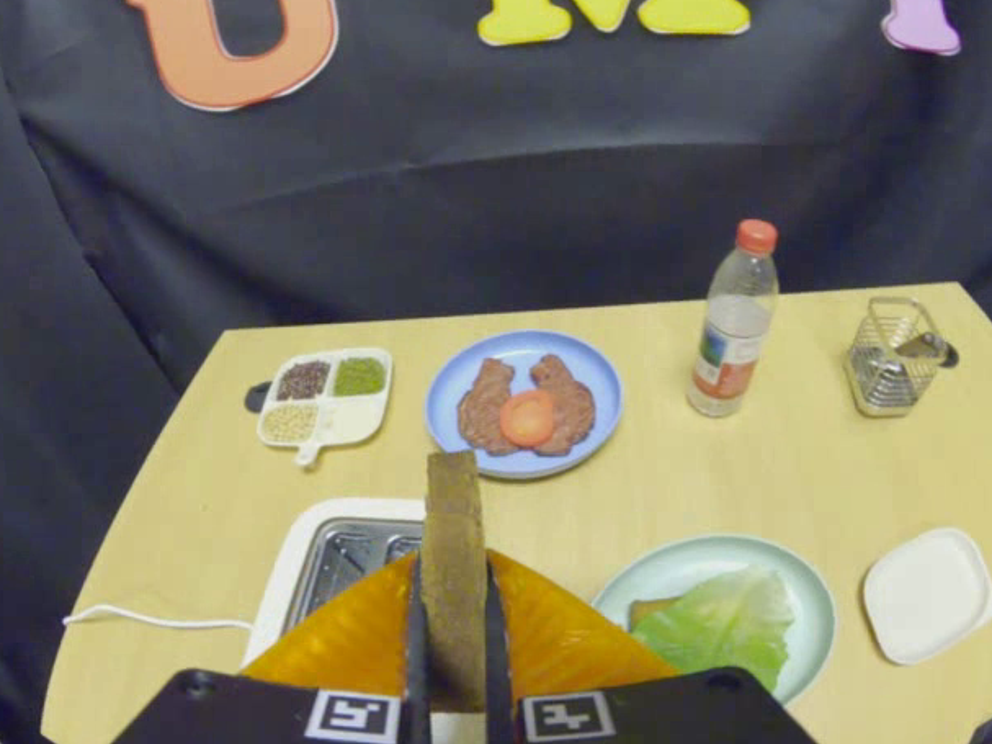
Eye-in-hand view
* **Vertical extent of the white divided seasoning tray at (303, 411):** 0.026 metres
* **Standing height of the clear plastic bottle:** 0.239 metres
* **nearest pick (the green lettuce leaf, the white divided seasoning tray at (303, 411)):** The green lettuce leaf
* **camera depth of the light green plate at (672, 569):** 0.358 metres
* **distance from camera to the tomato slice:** 0.515 metres
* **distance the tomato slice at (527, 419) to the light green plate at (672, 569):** 0.224 metres
